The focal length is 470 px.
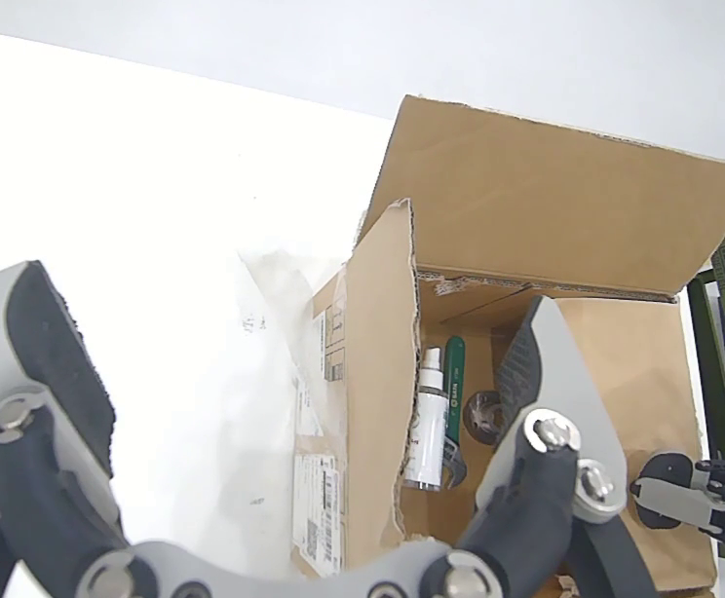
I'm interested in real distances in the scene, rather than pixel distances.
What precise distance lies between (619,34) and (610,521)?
2.27m

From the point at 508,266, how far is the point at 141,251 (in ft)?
1.11

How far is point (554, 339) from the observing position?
113 millimetres

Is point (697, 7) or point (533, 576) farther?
point (697, 7)

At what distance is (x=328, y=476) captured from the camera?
337 mm

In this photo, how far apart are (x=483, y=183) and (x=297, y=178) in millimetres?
259

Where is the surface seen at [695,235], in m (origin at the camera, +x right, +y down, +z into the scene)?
(0.268, -0.052, 0.403)

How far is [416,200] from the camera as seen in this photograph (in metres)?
0.32

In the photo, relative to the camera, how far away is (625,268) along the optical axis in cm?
41.2

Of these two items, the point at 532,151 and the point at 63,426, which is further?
the point at 532,151

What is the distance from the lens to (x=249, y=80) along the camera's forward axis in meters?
1.24

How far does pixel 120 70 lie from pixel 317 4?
1131 millimetres

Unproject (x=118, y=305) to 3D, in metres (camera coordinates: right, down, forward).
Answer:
(-0.235, 0.007, 0.422)

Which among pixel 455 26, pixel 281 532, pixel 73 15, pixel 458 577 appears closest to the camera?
pixel 458 577

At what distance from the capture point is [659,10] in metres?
2.00

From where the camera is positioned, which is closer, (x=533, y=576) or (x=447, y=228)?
(x=533, y=576)

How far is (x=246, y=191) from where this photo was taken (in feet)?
1.63

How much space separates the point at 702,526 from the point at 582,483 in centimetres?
34.2

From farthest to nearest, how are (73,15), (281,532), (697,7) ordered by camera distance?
(697,7), (73,15), (281,532)

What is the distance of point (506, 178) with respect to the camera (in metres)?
0.32

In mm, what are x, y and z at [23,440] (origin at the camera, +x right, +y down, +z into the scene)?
(-58, 25, 72)

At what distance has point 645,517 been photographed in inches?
14.78

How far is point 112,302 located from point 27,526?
0.40m
